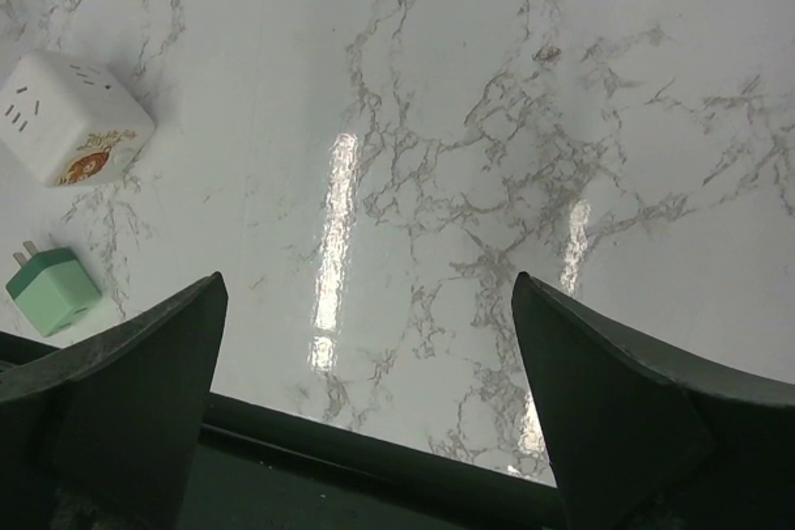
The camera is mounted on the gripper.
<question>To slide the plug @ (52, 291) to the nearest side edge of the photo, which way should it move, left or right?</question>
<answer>Left</answer>
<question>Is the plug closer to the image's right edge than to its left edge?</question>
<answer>No</answer>
